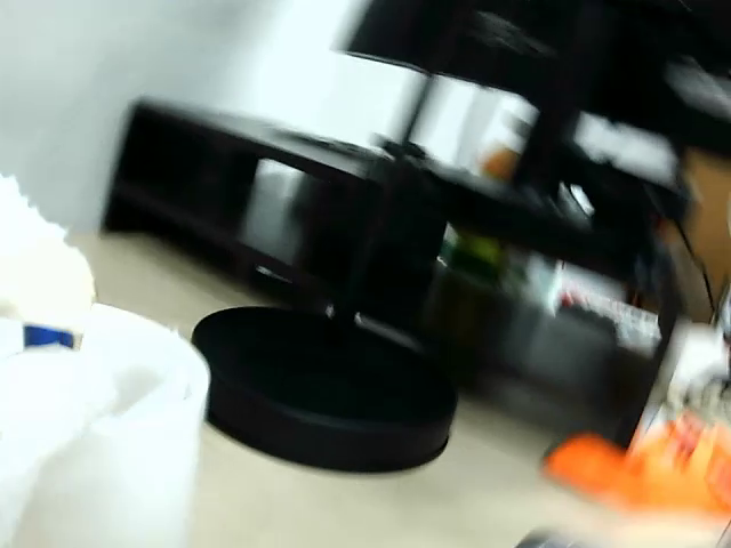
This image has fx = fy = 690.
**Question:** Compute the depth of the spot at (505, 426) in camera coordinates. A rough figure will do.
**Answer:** 39 cm

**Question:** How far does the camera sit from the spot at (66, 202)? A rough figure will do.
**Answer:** 52 cm

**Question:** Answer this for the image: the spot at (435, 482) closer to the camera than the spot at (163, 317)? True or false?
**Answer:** True

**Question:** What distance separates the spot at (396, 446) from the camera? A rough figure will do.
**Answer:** 32 cm

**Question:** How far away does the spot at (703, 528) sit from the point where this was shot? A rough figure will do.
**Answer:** 31 cm

